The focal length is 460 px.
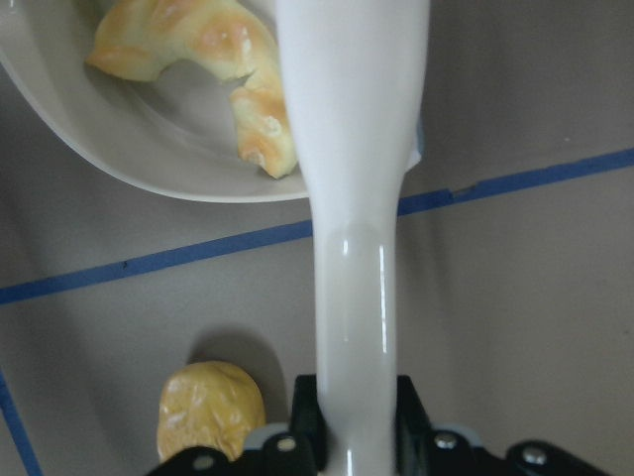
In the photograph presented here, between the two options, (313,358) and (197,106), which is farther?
(313,358)

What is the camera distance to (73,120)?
0.645 ft

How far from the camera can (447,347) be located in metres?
0.285

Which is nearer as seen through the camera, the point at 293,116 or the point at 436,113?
the point at 293,116

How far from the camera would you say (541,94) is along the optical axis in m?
0.252

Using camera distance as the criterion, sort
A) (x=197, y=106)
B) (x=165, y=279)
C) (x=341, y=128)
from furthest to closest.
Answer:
(x=165, y=279), (x=197, y=106), (x=341, y=128)

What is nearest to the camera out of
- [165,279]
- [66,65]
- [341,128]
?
[341,128]

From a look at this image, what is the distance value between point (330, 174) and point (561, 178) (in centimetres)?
20.1

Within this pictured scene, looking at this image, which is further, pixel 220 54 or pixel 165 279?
pixel 165 279

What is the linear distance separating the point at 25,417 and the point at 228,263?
170mm

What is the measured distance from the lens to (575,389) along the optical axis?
29.3cm

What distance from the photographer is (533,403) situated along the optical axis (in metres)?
0.295

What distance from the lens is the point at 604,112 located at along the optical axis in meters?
0.255

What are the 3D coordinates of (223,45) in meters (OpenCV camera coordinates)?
(-0.046, -0.088, 0.212)

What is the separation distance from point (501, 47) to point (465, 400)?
21.2cm

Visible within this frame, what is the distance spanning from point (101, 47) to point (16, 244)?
131 millimetres

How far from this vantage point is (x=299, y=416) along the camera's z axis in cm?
12.9

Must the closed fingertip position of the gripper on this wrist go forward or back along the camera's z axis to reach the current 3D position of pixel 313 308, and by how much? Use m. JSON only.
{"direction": "forward", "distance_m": 0.118}

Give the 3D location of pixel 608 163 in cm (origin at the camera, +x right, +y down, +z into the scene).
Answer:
(16.3, -4.1, 26.1)

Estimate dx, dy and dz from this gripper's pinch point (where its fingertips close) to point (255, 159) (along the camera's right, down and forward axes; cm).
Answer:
(-4.3, -9.7, 6.1)

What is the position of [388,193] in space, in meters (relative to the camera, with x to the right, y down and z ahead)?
(0.016, -0.010, 0.114)

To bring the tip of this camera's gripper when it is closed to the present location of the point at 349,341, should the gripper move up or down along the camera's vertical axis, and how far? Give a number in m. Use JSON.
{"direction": "up", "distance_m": 0.034}

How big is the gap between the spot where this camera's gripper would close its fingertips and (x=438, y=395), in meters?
0.153

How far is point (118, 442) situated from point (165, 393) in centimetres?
8.3

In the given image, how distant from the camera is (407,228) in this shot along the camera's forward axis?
0.268m

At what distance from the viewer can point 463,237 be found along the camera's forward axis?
10.61 inches

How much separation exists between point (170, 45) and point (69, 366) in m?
0.203
